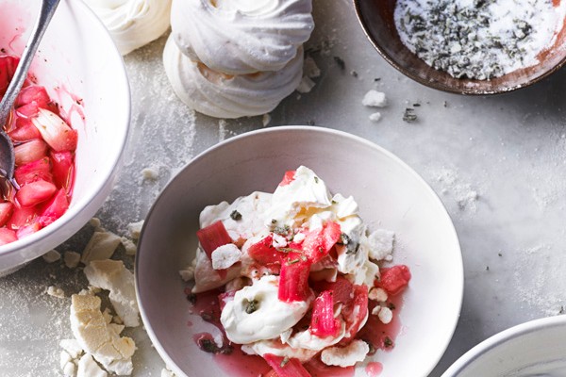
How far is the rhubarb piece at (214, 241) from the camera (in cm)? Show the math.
Edge pixels: (196, 233), (211, 258)
Real size: about 1.5 cm
Apparent size = sqrt((211 - 196)^2 + (258 - 233)^2) = 29 px
Focal length: about 1350 px
Distance = focal length * real size / apparent size = 1350 * 1.5 / 29 = 69.8 cm
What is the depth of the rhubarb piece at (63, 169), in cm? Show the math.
Edge pixels: (67, 151), (67, 193)
Real size: about 2.1 cm
Apparent size = 193 - 151 = 42 px
Distance = focal length * real size / apparent size = 1350 * 2.1 / 42 = 67.5 cm
